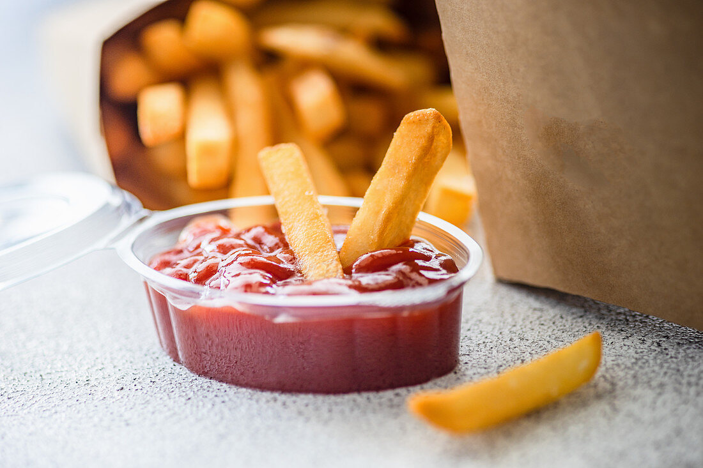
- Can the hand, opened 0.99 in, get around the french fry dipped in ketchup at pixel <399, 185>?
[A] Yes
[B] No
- [A] Yes
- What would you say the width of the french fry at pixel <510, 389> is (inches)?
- 0.3 in.
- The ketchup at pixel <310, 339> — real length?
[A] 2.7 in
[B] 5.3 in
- [A] 2.7 in
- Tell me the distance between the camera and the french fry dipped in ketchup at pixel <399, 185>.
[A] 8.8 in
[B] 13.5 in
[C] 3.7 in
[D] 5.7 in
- [A] 8.8 in
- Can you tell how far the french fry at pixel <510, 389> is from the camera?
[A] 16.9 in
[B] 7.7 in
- [B] 7.7 in
